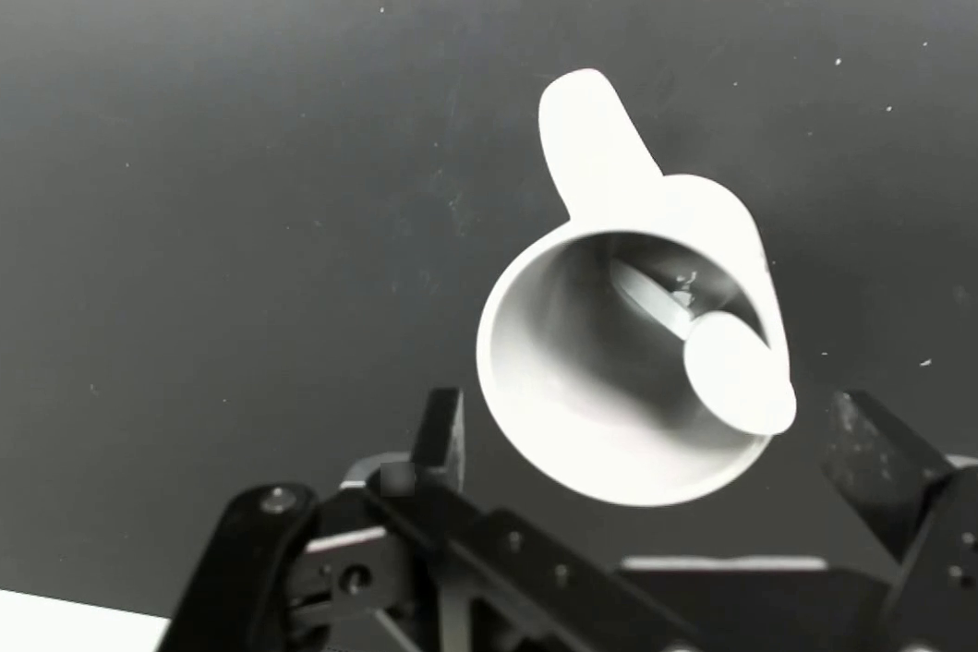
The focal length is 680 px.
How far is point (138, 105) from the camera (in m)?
0.36
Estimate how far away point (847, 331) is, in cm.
28.8
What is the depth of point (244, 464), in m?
0.44
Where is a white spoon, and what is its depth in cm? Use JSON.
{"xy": [737, 375], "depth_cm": 18.4}
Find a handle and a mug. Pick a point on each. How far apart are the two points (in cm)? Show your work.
Handle: pixel (602, 164), depth ≈ 19.7 cm
Mug: pixel (602, 416), depth ≈ 23.6 cm
Offset in the image plane ≈ 7.8 cm
Depth offset = 23.6 − 19.7 = 3.9 cm
Distance = √(offset in the image plane² + depth offset²) = √(7.8² + 3.9²) = 8.7 cm
